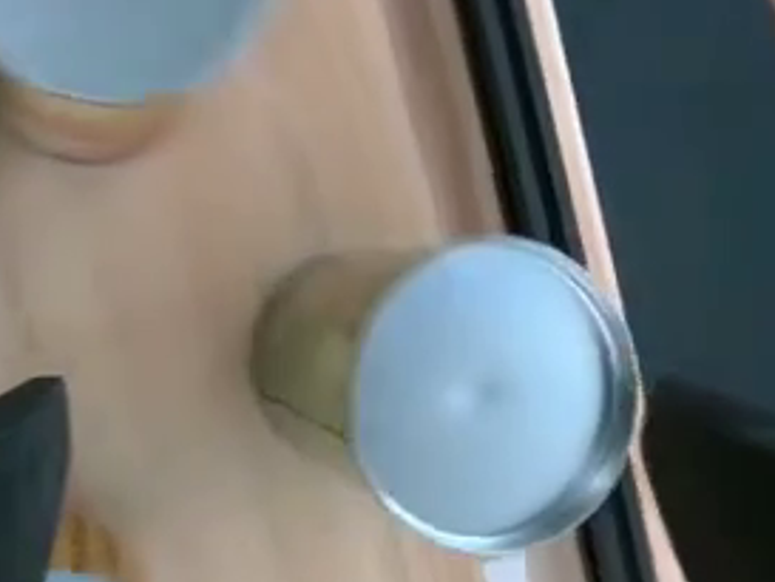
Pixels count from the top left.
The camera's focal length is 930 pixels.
[request] Check whether the width of the silver-topped can at <484, 390> is under 0.089 meters. Reply YES or NO.
[reply] YES
[request] What is the real-world size of the silver-topped can at <484, 390> at its longest? I need it in metres. Round it. Digits only.
[reply] 0.09
[request] What is the depth value of the silver-topped can at <484, 390>? I need it in metres. Round it. Digits only.
[reply] 0.20
